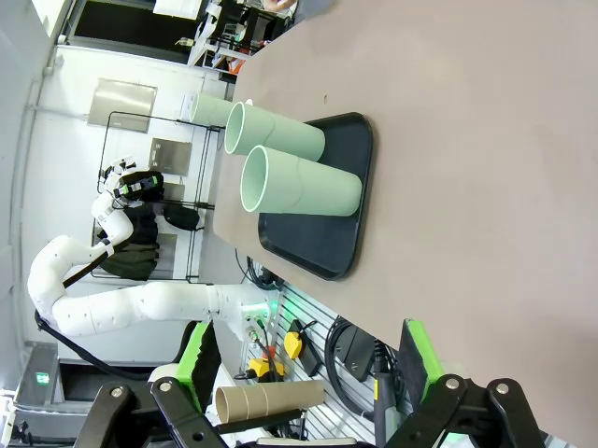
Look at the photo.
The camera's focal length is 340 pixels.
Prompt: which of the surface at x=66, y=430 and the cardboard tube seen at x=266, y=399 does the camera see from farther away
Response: surface at x=66, y=430

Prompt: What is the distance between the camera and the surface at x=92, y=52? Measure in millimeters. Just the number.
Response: 3311

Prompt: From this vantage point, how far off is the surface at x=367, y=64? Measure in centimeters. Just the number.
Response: 49.3

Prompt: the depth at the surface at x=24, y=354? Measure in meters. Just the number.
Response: 3.379

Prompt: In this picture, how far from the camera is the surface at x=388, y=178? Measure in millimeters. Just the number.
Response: 442

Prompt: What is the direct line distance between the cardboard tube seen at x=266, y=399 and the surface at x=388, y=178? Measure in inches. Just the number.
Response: 20.7

